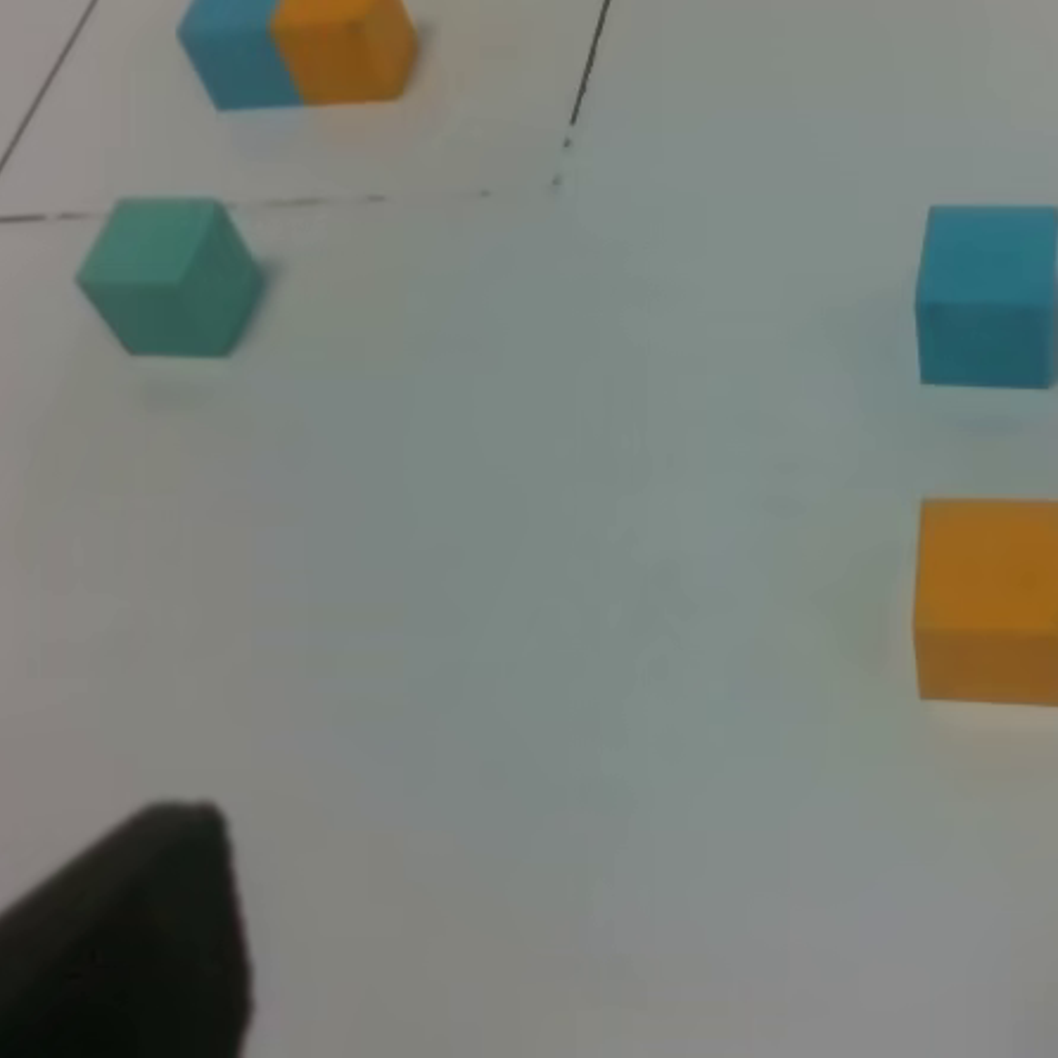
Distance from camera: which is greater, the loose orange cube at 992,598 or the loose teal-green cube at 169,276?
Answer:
the loose teal-green cube
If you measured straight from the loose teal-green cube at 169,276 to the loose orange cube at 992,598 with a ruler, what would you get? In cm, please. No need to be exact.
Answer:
28 cm
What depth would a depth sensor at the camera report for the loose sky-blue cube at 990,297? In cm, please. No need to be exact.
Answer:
41 cm
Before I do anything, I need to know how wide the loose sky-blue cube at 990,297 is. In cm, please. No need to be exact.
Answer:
4 cm
